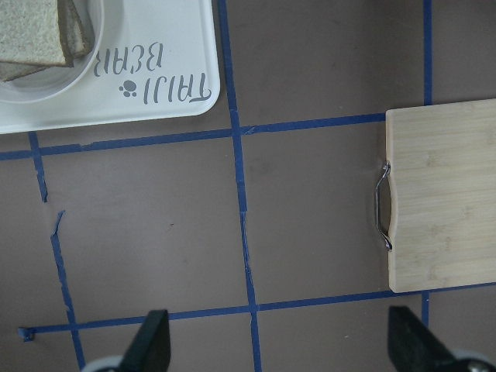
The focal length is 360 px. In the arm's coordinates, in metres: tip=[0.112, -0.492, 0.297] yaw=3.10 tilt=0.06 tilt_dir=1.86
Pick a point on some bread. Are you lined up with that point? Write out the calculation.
Bread: at (33, 38)
Going straight down, the gripper lands at: (255, 197)
Error right in the picture ≈ -0.233 m
Error up in the picture ≈ 0.185 m
Picture right, in the arm's axes = (cos(yaw), sin(yaw)) = (cos(3.10), sin(3.10)) = (-0.999, 0.042)
Picture up, in the arm's axes = (-sin(yaw), cos(yaw)) = (-0.042, -0.999)
Move = error right × picture right + error up × picture up = -0.233 × (-0.999, 0.042) + 0.185 × (-0.042, -0.999) = (0.225, -0.195) m
New position = tip + move = (0.112, -0.492) + (0.225, -0.195) = (0.337, -0.687) m
Distance to move = √(0.225² + (-0.195)²) = 0.298 m
Lined up (within 0.02 m)? 0.298 ≥ 0.02, so no
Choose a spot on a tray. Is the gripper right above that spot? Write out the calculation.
Tray: at (153, 70)
Going straight down, the gripper lands at: (255, 197)
Error right in the picture ≈ -0.116 m
Error up in the picture ≈ 0.155 m
Picture right, in the arm's axes = (cos(yaw), sin(yaw)) = (cos(3.10), sin(3.10)) = (-0.999, 0.042)
Picture up, in the arm's axes = (-sin(yaw), cos(yaw)) = (-0.042, -0.999)
Move = error right × picture right + error up × picture up = -0.116 × (-0.999, 0.042) + 0.155 × (-0.042, -0.999) = (0.109, -0.160) m
New position = tip + move = (0.112, -0.492) + (0.109, -0.160) = (0.221, -0.652) m
Distance to move = √(0.109² + (-0.160)²) = 0.194 m
Lined up (within 0.02 m)? 0.194 ≥ 0.02, so no
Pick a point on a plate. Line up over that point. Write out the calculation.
Plate: at (45, 84)
Going straight down, the gripper lands at: (255, 197)
Error right in the picture ≈ -0.243 m
Error up in the picture ≈ 0.142 m
Picture right, in the arm's axes = (cos(yaw), sin(yaw)) = (cos(3.10), sin(3.10)) = (-0.999, 0.042)
Picture up, in the arm's axes = (-sin(yaw), cos(yaw)) = (-0.042, -0.999)
Move = error right × picture right + error up × picture up = -0.243 × (-0.999, 0.042) + 0.142 × (-0.042, -0.999) = (0.237, -0.152) m
New position = tip + move = (0.112, -0.492) + (0.237, -0.152) = (0.349, -0.644) m
Distance to move = √(0.237² + (-0.152)²) = 0.282 m
Already lined up (within 0.02 m)? 0.282 ≥ 0.02, so no
